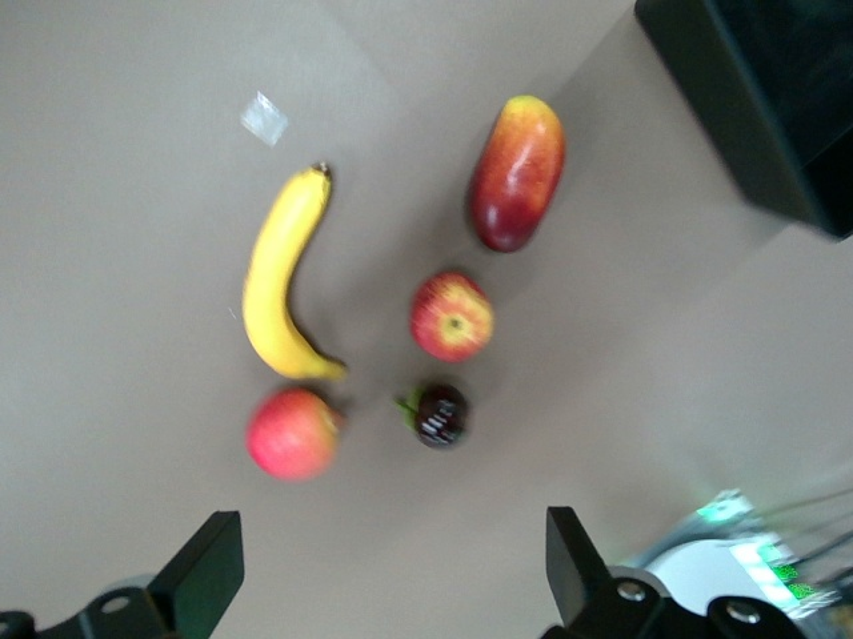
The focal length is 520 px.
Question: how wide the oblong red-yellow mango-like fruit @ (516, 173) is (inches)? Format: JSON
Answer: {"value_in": 2.5}

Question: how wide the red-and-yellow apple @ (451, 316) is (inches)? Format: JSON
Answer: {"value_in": 2.6}

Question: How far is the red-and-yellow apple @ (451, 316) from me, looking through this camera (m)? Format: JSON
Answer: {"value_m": 0.418}

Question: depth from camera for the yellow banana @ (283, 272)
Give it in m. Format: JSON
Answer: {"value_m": 0.418}

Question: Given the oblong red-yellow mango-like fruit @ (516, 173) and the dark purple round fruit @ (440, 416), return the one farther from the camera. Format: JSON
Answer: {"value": "dark purple round fruit"}

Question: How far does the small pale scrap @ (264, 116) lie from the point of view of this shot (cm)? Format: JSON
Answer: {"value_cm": 40.2}

